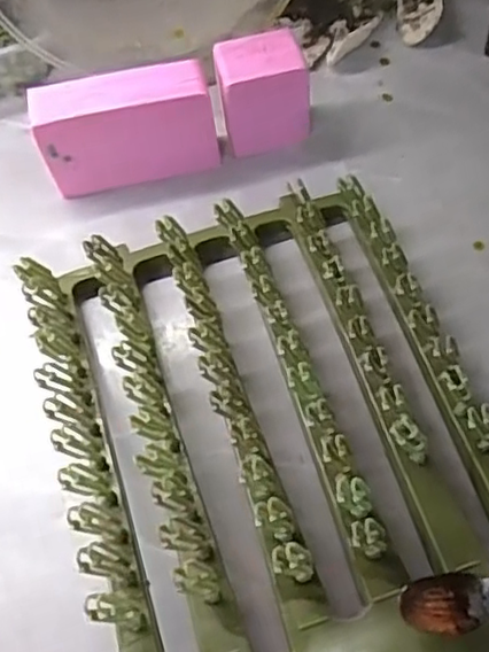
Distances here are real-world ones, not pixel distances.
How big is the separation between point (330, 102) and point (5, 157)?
9.19 inches

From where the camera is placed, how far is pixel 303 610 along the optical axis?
314 mm

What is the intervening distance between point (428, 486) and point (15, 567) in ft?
0.70

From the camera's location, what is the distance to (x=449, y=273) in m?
0.44

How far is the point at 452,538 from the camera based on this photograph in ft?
1.09

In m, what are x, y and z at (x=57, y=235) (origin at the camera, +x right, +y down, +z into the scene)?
(-0.120, -0.059, 0.483)

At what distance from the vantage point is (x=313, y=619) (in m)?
0.31

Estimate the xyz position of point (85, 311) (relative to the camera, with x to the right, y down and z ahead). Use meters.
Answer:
(-0.095, -0.009, 0.445)

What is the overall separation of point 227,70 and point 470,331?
0.22m

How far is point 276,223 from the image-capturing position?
463 mm

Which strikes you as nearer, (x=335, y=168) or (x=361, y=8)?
(x=335, y=168)

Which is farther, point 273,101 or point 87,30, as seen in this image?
point 87,30

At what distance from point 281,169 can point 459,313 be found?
0.16m

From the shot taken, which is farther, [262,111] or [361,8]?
[361,8]

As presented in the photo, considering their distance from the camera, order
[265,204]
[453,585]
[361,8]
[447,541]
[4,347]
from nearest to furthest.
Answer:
[453,585] → [447,541] → [4,347] → [265,204] → [361,8]

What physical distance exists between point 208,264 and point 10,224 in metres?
0.14

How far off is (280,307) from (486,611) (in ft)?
0.57

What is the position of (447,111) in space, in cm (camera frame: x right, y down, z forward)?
(15.1, -15.9, 52.5)

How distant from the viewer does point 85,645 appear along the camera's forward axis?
1.183ft

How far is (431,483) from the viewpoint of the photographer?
1.145ft

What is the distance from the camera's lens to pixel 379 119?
0.52 metres

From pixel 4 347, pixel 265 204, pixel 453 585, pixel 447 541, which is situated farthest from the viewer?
pixel 265 204

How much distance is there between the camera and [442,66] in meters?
0.55
